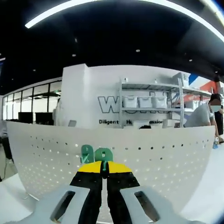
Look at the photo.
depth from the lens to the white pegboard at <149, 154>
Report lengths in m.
0.18
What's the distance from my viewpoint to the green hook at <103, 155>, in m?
0.12
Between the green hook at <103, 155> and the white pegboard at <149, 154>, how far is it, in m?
0.11
